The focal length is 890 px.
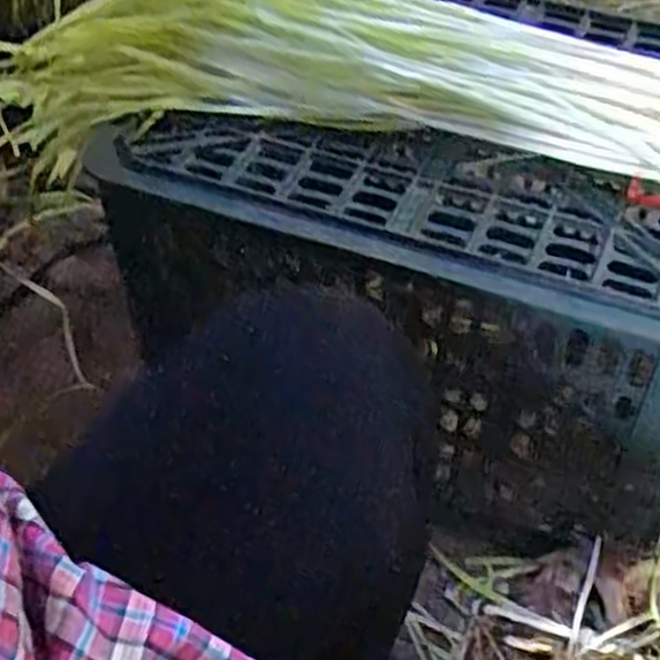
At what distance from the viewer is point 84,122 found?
70.4 cm

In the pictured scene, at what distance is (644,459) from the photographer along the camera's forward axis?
657 mm

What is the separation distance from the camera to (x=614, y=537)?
72.6 centimetres

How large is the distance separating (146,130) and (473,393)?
319 millimetres

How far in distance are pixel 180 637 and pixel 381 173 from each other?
387 mm

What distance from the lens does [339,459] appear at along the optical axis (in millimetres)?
793

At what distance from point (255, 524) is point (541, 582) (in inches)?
11.43

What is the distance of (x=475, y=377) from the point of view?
66.0cm

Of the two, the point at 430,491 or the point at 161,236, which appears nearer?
the point at 161,236

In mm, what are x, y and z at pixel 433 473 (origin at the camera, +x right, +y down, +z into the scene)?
(90, 125, 762)

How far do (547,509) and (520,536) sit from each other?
0.048 m

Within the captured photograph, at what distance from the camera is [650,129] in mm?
607

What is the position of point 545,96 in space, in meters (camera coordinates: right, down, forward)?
(0.152, -0.164, 0.625)

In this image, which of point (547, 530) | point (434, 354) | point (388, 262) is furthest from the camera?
point (547, 530)

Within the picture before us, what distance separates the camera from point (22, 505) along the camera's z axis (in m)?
0.357

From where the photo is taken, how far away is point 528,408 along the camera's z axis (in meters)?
0.665

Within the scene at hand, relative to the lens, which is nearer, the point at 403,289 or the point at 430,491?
the point at 403,289

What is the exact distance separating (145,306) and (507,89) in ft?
1.146

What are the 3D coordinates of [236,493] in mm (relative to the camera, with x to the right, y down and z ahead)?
(-92, 161, 872)

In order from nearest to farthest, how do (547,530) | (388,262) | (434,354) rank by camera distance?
(388,262) → (434,354) → (547,530)

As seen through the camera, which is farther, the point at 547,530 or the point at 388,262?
the point at 547,530

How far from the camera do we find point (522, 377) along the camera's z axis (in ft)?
2.096

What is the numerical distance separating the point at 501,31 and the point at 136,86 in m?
0.285
